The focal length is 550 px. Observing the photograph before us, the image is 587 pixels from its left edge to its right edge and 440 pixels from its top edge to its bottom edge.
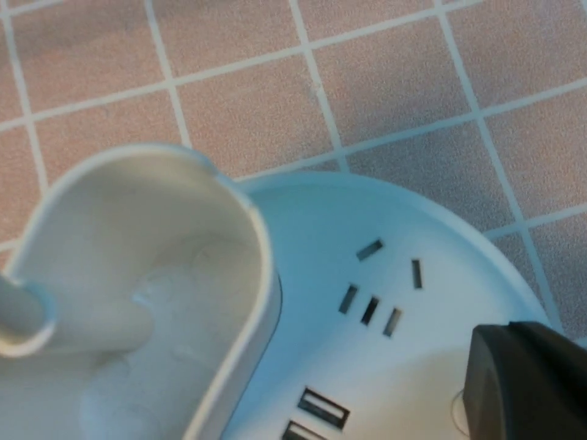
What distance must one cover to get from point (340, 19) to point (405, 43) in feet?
0.088

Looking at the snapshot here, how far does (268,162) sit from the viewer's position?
20.4cm

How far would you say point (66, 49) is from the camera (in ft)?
0.697

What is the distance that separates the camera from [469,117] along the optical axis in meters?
0.207

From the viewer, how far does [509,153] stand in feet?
0.668

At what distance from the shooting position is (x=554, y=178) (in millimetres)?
202

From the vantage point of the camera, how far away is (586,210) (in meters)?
0.199

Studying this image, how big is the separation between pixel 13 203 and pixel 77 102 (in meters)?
0.044

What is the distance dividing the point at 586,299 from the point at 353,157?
0.314ft

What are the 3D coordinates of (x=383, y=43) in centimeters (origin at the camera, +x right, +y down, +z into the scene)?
(3.4, -6.8, 21.3)

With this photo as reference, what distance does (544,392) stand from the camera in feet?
0.299

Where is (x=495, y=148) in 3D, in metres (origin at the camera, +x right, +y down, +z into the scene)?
(0.075, -0.026, 0.204)

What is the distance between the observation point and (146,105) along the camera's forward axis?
208 millimetres

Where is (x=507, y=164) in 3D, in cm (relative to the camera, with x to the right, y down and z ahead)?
(7.9, -2.0, 20.3)

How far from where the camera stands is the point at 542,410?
0.087m

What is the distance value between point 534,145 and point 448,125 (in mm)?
32

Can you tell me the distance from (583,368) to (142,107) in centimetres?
16.9

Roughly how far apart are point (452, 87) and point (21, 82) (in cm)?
16.2
